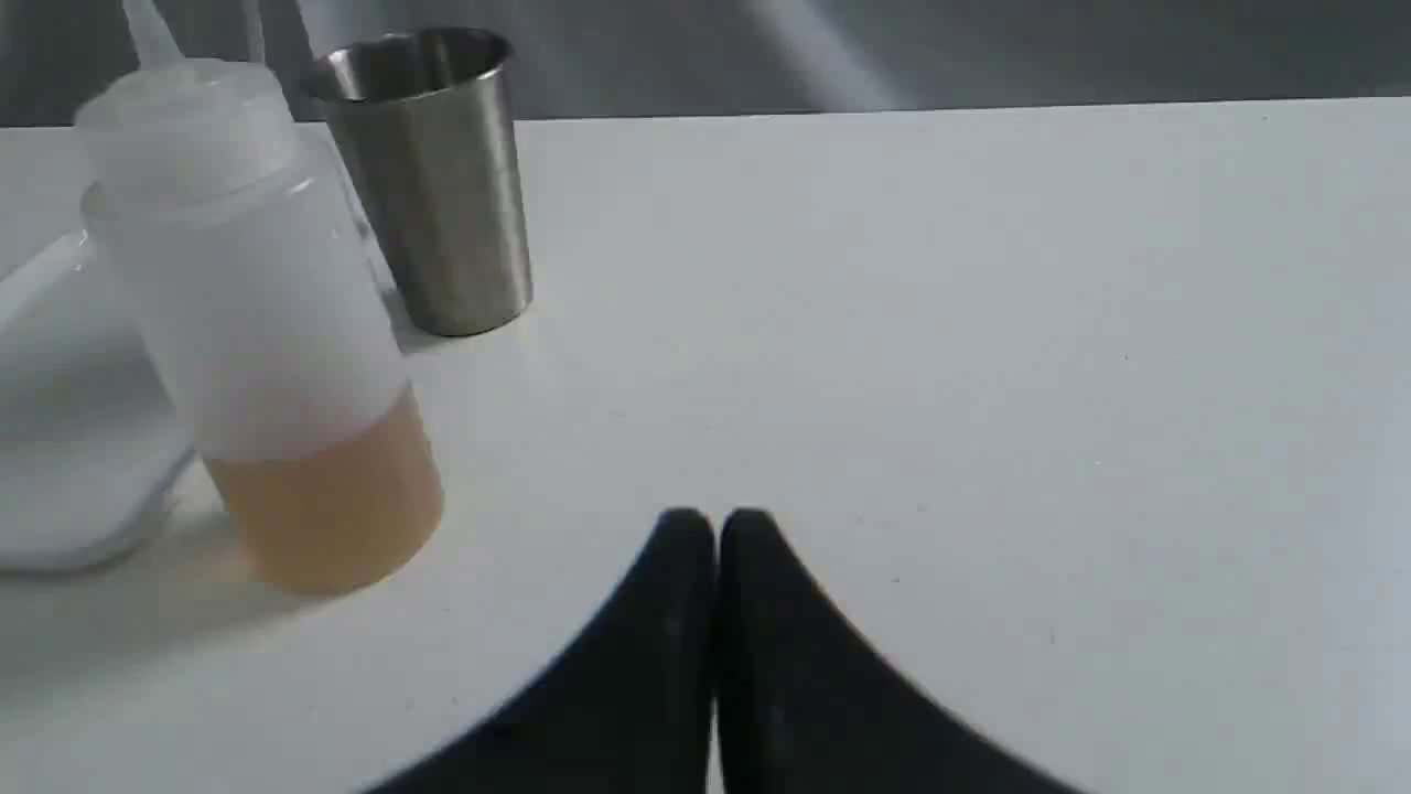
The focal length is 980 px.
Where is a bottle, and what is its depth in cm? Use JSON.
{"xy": [217, 216], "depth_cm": 27.4}
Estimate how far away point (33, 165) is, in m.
0.660
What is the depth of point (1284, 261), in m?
0.502
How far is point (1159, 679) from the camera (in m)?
0.305
